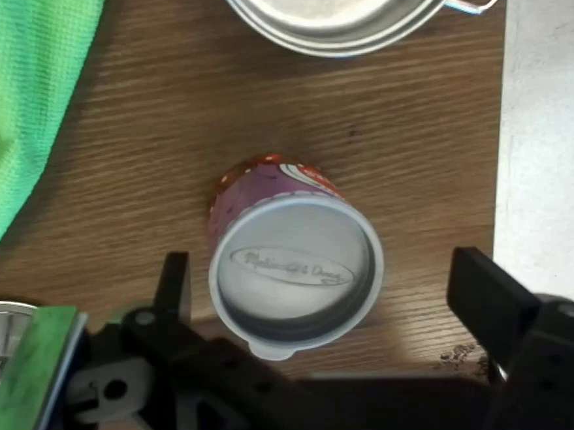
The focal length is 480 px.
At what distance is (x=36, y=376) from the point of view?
3.47 inches

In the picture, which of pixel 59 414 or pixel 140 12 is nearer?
pixel 59 414

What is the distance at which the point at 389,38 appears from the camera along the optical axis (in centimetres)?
19.8

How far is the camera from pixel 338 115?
0.217 meters

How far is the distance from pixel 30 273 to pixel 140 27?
0.128m

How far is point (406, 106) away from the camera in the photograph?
0.221 metres

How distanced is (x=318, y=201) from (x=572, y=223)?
41.82 inches

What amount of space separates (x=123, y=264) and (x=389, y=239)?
13.3cm

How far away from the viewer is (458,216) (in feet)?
0.808

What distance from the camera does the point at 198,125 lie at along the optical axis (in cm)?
20.9

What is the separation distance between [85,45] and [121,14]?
0.76 inches

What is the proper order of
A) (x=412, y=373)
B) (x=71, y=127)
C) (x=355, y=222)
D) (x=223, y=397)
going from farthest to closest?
(x=412, y=373) → (x=71, y=127) → (x=355, y=222) → (x=223, y=397)

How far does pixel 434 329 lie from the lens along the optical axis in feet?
0.890

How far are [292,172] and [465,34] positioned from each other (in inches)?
3.82

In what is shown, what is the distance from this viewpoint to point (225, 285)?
0.594 ft

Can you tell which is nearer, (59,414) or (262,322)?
(59,414)

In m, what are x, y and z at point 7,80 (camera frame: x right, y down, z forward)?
(-0.106, -0.051, 0.173)

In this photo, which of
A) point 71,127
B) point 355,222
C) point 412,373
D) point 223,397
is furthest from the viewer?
point 412,373

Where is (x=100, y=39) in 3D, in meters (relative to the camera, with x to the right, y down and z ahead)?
(-0.076, -0.071, 0.189)

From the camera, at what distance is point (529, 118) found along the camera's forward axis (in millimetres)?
959

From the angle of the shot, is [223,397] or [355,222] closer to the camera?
[223,397]

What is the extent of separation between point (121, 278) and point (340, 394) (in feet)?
0.556

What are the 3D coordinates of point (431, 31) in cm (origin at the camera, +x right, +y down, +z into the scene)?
(6.1, -7.8, 21.0)
